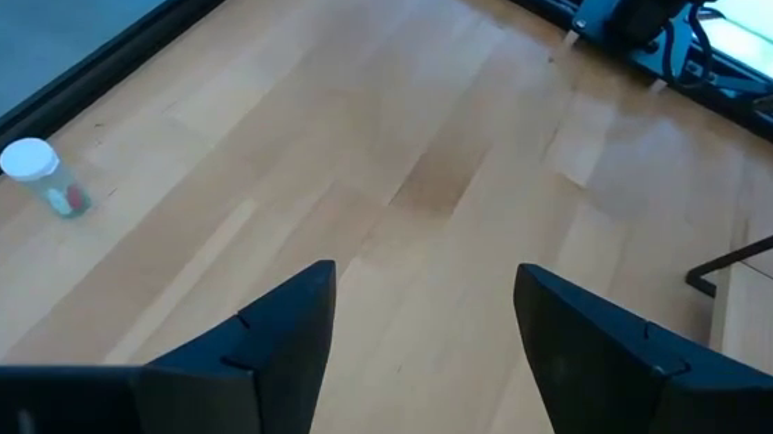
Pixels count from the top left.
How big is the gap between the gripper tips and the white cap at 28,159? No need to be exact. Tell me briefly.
The white cap at 28,159 lies roughly 273 mm from the fingertips.

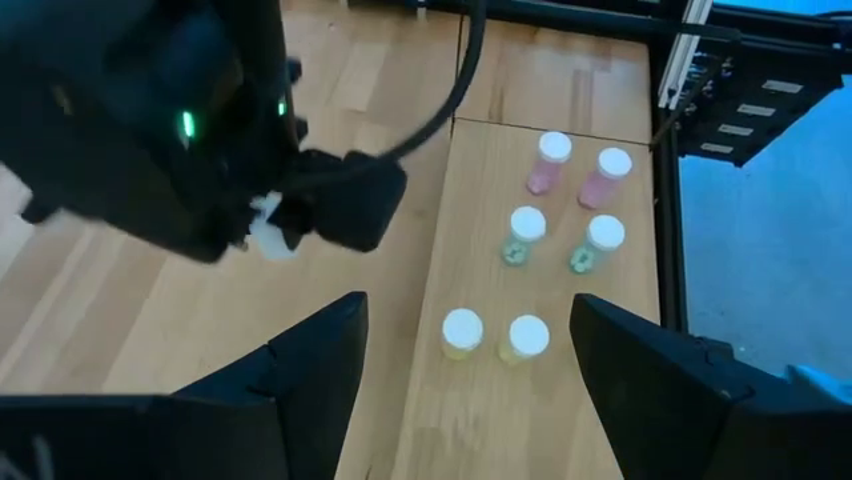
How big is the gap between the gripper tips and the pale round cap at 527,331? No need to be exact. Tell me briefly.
The pale round cap at 527,331 lies roughly 192 mm from the fingertips.

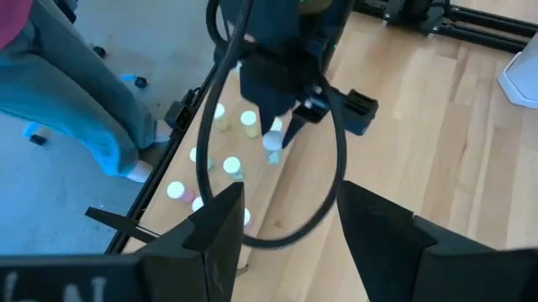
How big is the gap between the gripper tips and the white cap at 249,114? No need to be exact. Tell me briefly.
The white cap at 249,114 lies roughly 361 mm from the fingertips.

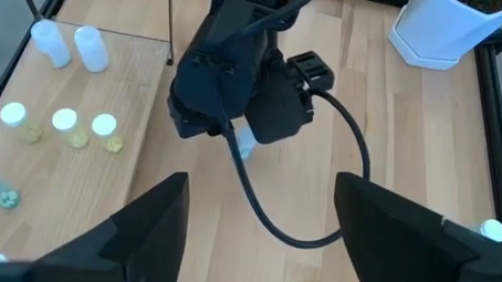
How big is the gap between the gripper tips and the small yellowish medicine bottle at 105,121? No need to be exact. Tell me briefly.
The small yellowish medicine bottle at 105,121 lies roughly 320 mm from the fingertips.

